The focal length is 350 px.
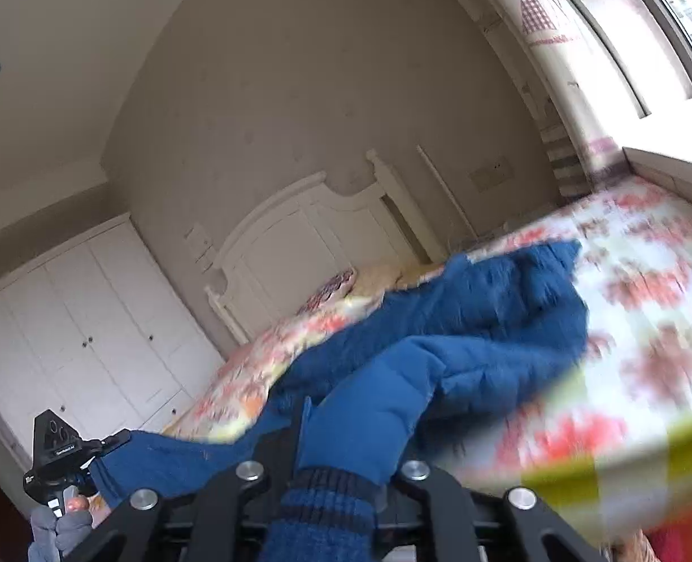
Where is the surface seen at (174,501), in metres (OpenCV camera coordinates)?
(-0.044, 0.055, 0.068)

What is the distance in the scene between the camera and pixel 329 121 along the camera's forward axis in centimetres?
149.2

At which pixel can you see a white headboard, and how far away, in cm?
(301, 240), 179.8 cm

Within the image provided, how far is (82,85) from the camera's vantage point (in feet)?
5.206

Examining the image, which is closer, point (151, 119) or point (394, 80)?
point (394, 80)

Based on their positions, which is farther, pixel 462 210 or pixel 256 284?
pixel 256 284

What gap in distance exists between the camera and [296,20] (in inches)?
51.30

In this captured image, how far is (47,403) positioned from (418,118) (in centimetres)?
264.3

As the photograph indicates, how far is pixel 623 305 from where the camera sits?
27.1 cm

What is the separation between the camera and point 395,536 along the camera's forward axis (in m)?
0.065

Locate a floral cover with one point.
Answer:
(674, 296)

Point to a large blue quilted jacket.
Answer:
(477, 325)

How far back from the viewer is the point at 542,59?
0.501 meters

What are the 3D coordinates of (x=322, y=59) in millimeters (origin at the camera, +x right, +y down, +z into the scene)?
(-95, -1019, 1359)

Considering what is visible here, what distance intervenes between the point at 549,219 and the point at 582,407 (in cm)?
53.5

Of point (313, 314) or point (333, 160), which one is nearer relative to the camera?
point (313, 314)

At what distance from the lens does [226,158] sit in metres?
1.826

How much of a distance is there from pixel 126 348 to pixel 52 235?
1128 mm

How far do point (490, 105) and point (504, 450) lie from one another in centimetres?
133.7

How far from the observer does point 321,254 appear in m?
1.785
